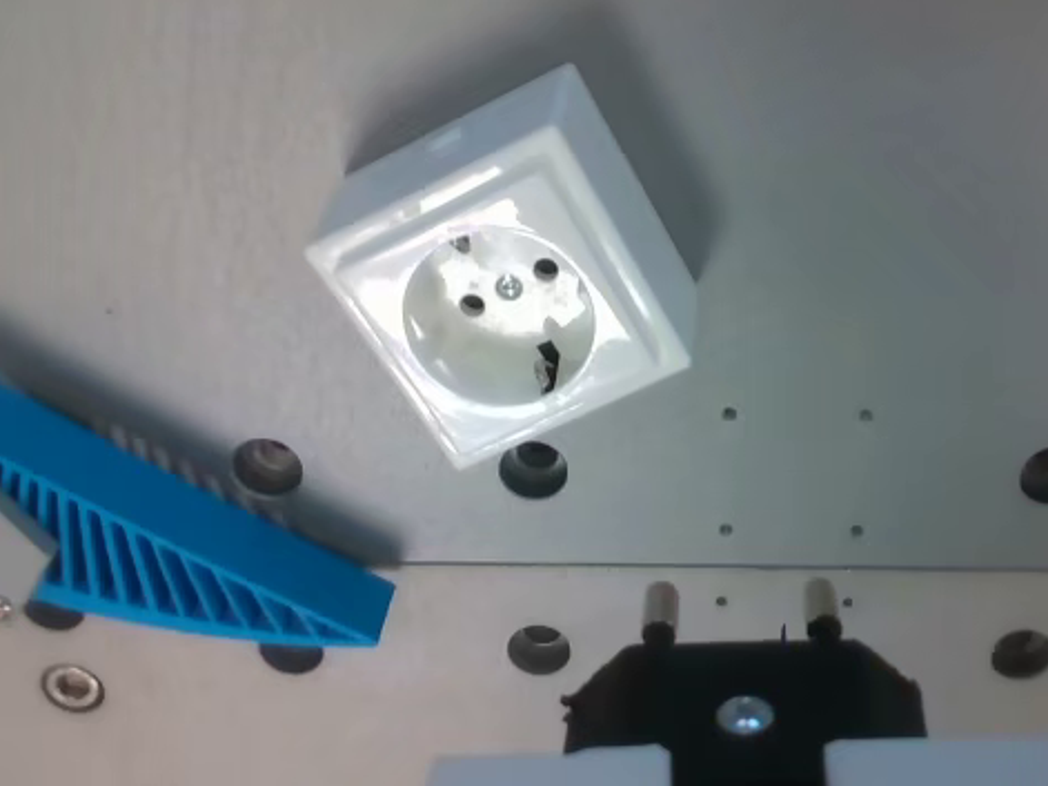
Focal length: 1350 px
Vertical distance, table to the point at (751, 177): 0 cm.
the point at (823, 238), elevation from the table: 0 cm.
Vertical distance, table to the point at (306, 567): 2 cm.
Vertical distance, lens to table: 31 cm.
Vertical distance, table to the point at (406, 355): 5 cm.
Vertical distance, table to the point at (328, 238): 5 cm.
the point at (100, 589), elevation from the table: 3 cm.
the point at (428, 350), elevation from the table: 5 cm.
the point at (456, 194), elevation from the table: 5 cm.
